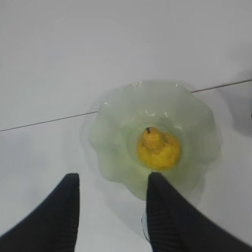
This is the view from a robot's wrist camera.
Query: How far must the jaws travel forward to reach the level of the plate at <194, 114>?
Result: about 0.356m
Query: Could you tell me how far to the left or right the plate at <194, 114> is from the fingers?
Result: 0.152m right
